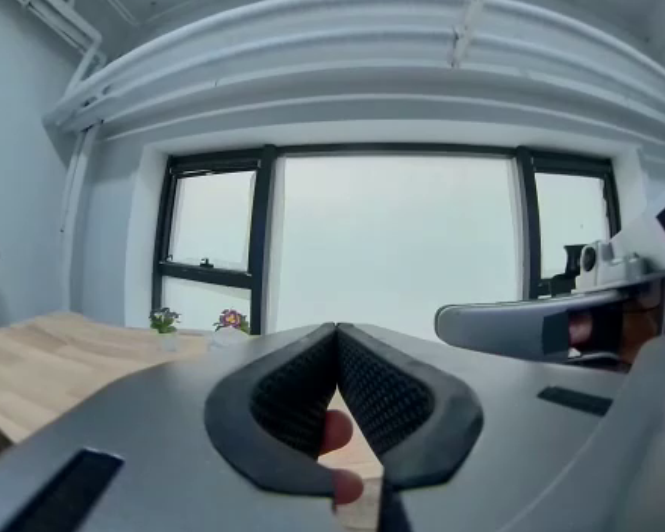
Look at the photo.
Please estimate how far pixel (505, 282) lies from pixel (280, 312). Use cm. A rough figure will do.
around 140 cm

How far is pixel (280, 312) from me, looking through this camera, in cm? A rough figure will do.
around 147 cm

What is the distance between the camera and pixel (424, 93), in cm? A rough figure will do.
around 92 cm

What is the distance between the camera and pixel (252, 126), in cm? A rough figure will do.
around 108 cm

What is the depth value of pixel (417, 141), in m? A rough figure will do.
around 1.20 m

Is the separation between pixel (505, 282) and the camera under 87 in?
yes

